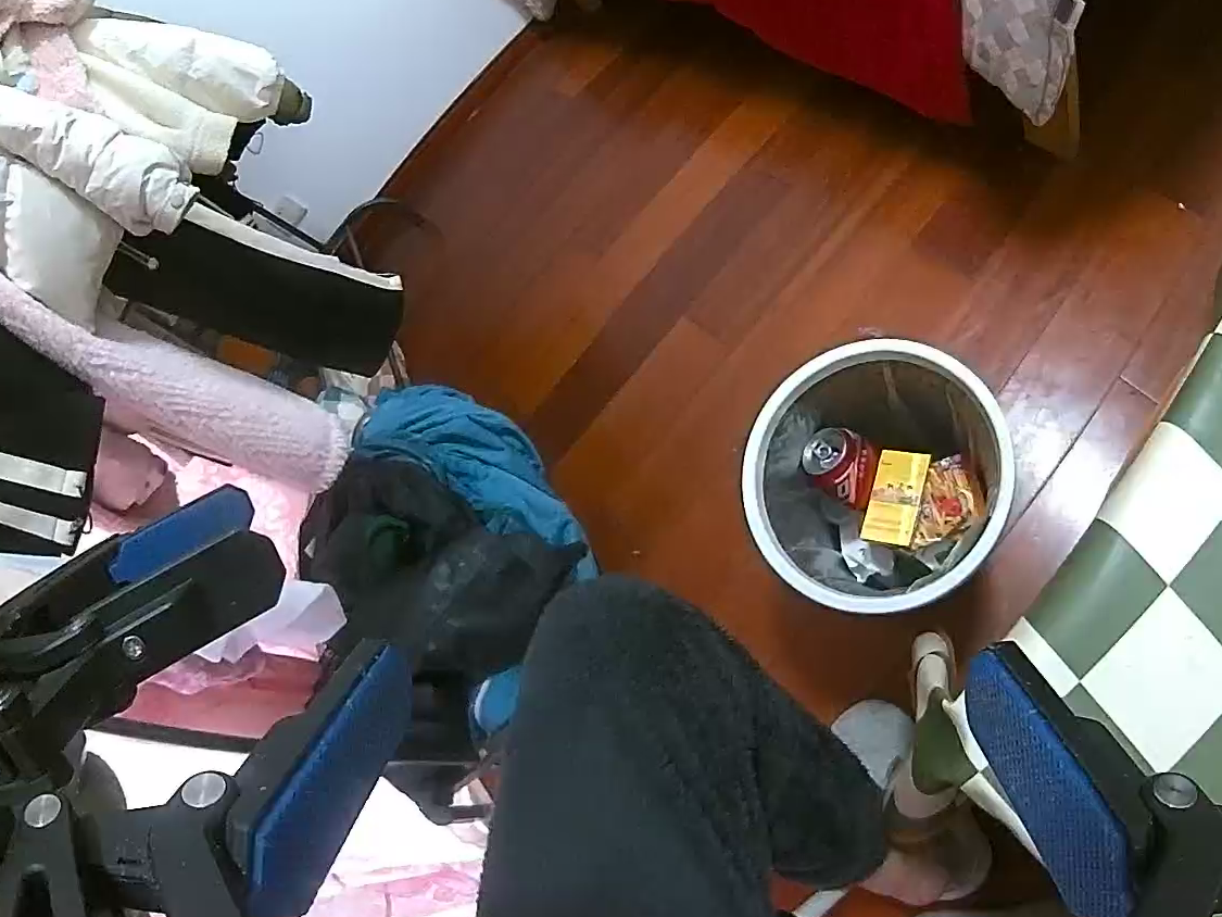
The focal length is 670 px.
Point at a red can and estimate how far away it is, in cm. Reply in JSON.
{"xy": [840, 459], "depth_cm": 67.1}
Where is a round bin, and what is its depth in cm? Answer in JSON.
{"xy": [906, 396], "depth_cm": 66.1}
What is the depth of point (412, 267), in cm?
153.3
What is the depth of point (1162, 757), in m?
0.276
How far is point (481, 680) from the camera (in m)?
0.789
